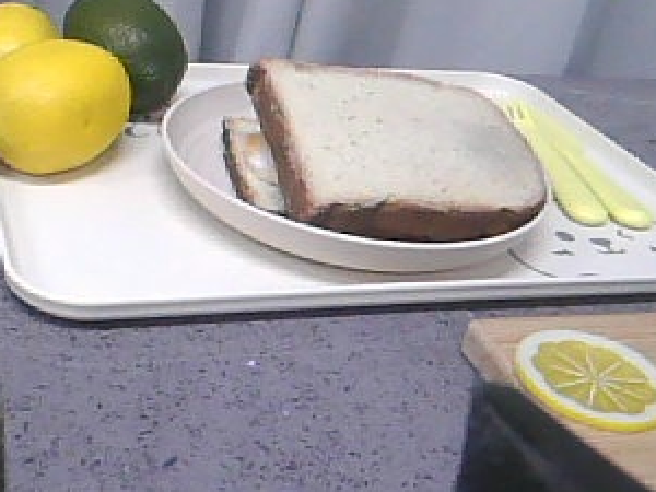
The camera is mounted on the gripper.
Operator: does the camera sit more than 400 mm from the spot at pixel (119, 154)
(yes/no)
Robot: Yes
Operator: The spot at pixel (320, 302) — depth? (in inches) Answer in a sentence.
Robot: The depth of the spot at pixel (320, 302) is 17.5 in.
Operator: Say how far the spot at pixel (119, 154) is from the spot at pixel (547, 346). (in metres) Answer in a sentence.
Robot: Measured in 3D, the distance from the spot at pixel (119, 154) to the spot at pixel (547, 346) is 0.241 m.
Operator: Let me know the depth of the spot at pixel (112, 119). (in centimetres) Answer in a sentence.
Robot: Along the camera's viewing axis, the spot at pixel (112, 119) is 51.2 cm out.
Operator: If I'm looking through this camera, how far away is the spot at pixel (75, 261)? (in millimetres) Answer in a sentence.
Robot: The spot at pixel (75, 261) lies at roughly 450 mm from the camera.
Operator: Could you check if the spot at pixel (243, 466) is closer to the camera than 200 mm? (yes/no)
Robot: No
